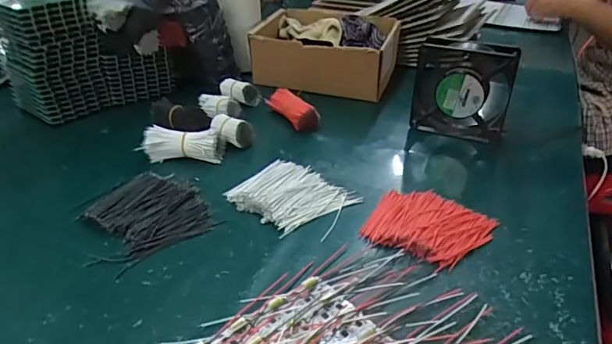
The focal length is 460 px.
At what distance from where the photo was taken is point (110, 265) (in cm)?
39.9

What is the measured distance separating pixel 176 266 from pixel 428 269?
22.1 centimetres

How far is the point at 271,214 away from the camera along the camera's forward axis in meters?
0.458

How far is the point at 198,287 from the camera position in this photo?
385mm

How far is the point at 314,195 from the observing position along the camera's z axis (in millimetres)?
485

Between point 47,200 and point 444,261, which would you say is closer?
point 444,261

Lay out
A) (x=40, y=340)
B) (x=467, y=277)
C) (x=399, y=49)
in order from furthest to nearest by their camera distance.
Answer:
(x=399, y=49)
(x=467, y=277)
(x=40, y=340)

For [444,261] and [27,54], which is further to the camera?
[27,54]

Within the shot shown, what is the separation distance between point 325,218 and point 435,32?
0.472 m

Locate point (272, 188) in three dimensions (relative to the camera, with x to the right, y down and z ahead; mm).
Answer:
(-35, 17, 481)

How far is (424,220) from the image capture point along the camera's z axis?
17.50 inches

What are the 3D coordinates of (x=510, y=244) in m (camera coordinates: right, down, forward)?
(0.195, 0.069, 0.438)

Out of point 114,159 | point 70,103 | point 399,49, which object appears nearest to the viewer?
point 114,159

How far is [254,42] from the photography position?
0.695 meters

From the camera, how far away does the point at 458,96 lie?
58.8 centimetres

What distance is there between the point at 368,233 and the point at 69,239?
28.2 centimetres

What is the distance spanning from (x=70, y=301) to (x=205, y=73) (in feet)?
1.405

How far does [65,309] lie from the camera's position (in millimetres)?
359

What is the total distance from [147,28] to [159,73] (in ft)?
0.240

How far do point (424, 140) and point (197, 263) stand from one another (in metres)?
0.350

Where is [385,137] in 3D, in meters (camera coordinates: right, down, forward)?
(0.105, -0.046, 0.612)

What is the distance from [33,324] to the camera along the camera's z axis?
346 millimetres

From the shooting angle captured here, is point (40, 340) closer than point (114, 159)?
Yes
